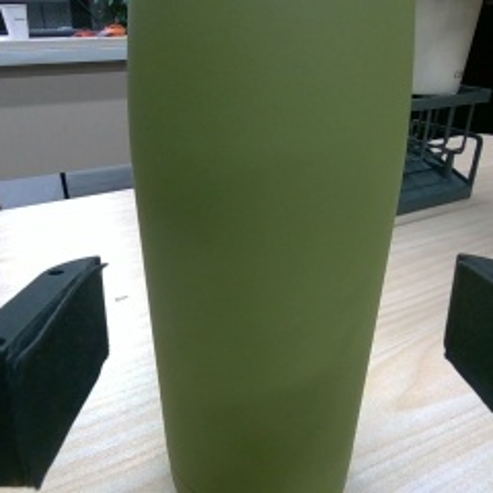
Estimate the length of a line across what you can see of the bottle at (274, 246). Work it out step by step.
Physical size ≈ 6.2 cm
Edge pixels: (142, 246), (389, 246)
Size in pixels = 389 - 142 = 247 px
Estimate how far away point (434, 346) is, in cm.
25.3
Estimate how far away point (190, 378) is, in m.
0.121
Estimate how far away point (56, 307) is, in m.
0.079
